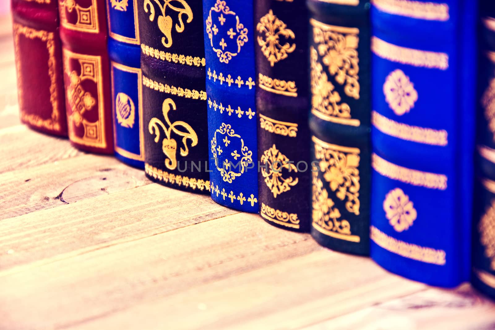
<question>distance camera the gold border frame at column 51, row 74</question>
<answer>~59.1 centimeters</answer>
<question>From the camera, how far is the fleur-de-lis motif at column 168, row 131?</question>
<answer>~53.8 centimeters</answer>
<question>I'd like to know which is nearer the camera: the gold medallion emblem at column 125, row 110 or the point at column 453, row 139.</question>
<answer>The point at column 453, row 139</answer>
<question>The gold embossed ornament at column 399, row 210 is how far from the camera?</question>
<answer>~47.3 centimeters</answer>
